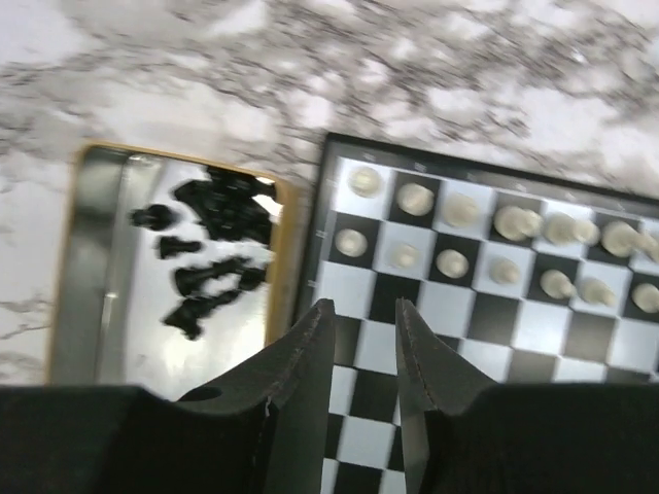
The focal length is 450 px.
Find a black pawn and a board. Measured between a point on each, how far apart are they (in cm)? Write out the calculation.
Black pawn: pixel (155, 218), depth ~ 28.2 cm
Board: pixel (534, 339), depth ~ 28.1 cm
Gap in the image plane ~ 25.2 cm
Depth gap = 28.2 - 28.1 = 0.1 cm
Distance = sqrt(gap in the image plane**2 + depth gap**2) = sqrt(25.2**2 + 0.1**2) = 25.2 cm
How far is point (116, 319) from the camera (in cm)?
29.2
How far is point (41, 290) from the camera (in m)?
0.29
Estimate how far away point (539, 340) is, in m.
0.28
